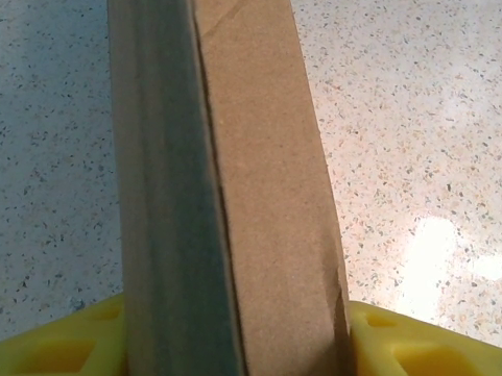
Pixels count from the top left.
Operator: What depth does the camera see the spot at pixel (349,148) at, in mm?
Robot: 280 millimeters
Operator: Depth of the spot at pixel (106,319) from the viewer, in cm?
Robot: 7.9 centimeters
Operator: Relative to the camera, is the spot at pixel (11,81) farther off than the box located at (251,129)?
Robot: yes
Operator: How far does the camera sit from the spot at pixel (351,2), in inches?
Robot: 12.9 inches
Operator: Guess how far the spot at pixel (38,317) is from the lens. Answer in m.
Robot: 0.222 meters
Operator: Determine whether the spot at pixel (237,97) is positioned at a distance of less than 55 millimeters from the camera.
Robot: no
